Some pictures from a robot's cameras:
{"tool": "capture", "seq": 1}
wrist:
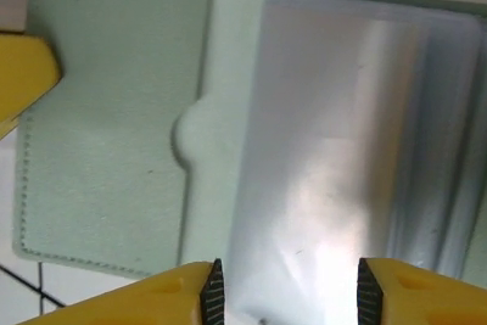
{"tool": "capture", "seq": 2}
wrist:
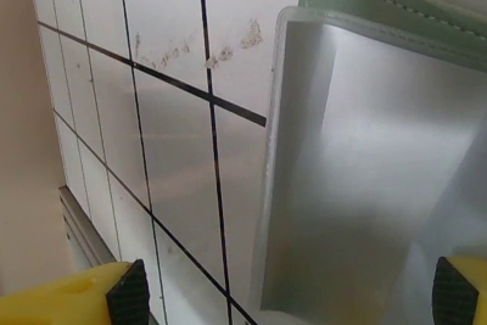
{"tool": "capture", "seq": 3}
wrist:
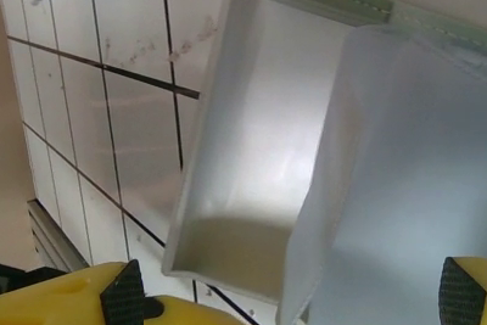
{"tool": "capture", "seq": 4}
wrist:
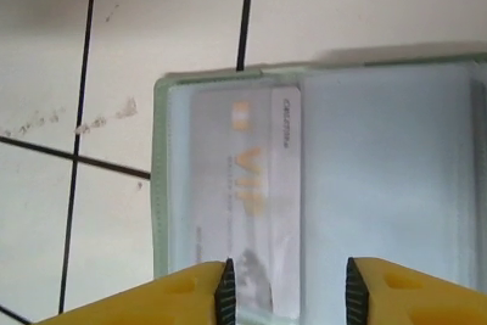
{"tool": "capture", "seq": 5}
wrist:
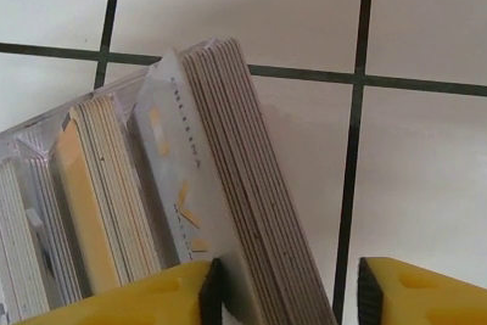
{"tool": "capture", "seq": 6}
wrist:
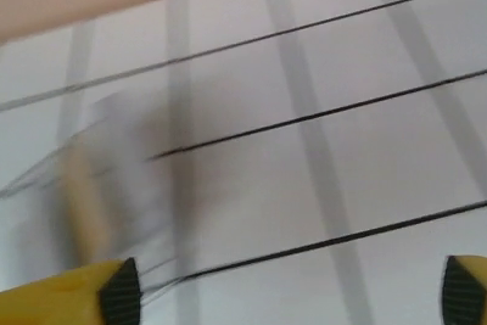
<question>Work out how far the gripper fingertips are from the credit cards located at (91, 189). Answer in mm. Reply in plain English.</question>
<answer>Around 225 millimetres to the credit cards located at (91, 189).</answer>
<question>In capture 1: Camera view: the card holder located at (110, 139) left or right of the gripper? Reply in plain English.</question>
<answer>For the card holder located at (110, 139), it's left.</answer>
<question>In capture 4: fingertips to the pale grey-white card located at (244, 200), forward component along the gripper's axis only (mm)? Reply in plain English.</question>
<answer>90 millimetres in the pointing direction.</answer>
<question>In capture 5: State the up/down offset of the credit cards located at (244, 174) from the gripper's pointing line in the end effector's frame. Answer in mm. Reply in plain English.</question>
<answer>Nudge it 27 millimetres up.</answer>
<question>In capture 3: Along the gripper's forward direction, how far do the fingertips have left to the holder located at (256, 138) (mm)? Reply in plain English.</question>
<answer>Looks like 73 millimetres.</answer>
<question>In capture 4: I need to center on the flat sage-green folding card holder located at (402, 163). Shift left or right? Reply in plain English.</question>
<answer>For the flat sage-green folding card holder located at (402, 163), it's right.</answer>
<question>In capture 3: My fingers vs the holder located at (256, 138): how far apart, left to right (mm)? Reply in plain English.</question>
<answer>10 millimetres to the left, more or less.</answer>
